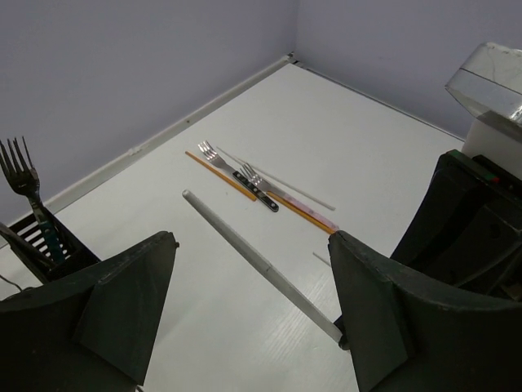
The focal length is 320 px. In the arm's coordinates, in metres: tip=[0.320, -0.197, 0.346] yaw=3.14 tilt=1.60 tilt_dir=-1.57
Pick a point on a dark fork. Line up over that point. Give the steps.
Dark fork: at (22, 179)
Where the gripper would land: (254, 384)
Gap right in the picture ≈ -0.250 m
Gap up in the picture ≈ 0.155 m
Picture right, in the arm's axes = (cos(yaw), sin(yaw)) = (cos(3.14), sin(3.14)) = (-1.000, 0.002)
Picture up, in the arm's axes = (-sin(yaw), cos(yaw)) = (-0.002, -1.000)
Move = gap right × picture right + gap up × picture up = -0.250 × (-1.000, 0.002) + 0.155 × (-0.002, -1.000) = (0.250, -0.155) m
Goal = tip + move = (0.320, -0.197) + (0.250, -0.155) = (0.570, -0.352) m
Distance to move = √(0.250² + (-0.155)²) = 0.294 m
Lined up already (within 0.02 m)? 0.294 ≥ 0.02, so no
